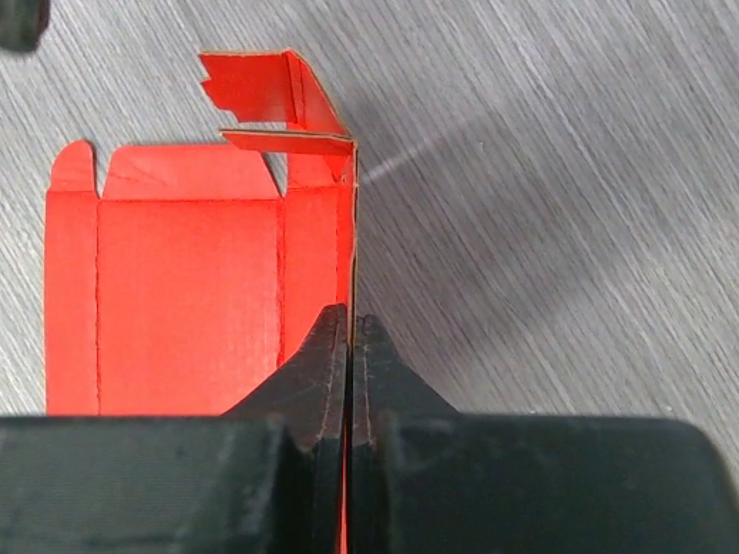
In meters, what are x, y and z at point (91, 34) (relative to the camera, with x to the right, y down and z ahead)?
(-0.114, -0.099, 0.221)

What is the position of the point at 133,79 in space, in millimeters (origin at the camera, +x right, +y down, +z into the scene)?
(-96, -80, 221)

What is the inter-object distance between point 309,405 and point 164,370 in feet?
0.549

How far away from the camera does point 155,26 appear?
0.217m

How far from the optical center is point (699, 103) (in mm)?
195

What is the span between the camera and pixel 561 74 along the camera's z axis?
20.0 cm

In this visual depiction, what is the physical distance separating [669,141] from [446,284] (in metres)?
0.095

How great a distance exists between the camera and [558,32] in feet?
0.650

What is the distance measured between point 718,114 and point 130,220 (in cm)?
22.6

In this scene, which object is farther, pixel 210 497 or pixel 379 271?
pixel 379 271

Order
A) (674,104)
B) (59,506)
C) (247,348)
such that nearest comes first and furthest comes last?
(59,506), (674,104), (247,348)

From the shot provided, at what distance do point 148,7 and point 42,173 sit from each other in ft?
0.271

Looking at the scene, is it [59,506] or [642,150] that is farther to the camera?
[642,150]

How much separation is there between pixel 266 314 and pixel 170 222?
5.4 cm

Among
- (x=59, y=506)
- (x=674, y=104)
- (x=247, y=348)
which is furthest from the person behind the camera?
(x=247, y=348)

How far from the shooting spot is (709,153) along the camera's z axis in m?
0.196

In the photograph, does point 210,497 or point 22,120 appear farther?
point 22,120

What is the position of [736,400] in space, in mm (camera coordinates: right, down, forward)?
(133, 45, 204)

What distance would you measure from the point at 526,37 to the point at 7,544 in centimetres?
21.2

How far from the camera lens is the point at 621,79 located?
197 mm

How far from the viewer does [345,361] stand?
107 millimetres

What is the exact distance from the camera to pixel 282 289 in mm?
223

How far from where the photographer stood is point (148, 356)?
0.761 ft
